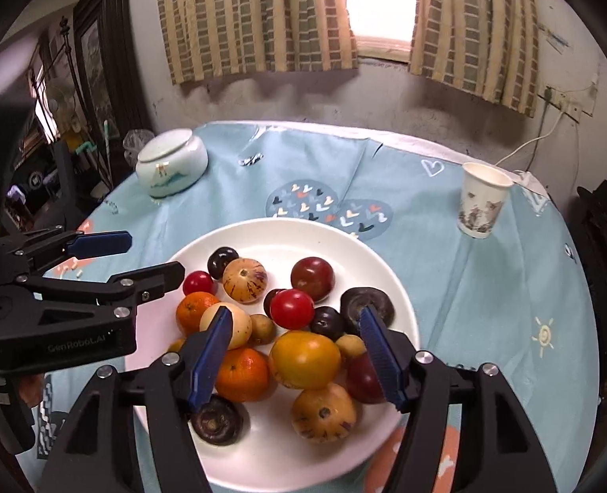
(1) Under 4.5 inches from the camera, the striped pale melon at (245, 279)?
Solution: Nope
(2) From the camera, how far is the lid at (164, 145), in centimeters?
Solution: The lid at (164, 145) sits about 33.2 centimeters away.
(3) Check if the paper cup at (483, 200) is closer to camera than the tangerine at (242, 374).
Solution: Nope
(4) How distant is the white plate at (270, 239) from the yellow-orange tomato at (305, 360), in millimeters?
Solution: Best guess: 151 millimeters.
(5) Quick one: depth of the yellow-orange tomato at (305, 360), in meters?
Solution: Roughly 0.133 meters.
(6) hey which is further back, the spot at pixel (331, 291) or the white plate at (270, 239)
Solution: That would be the white plate at (270, 239).
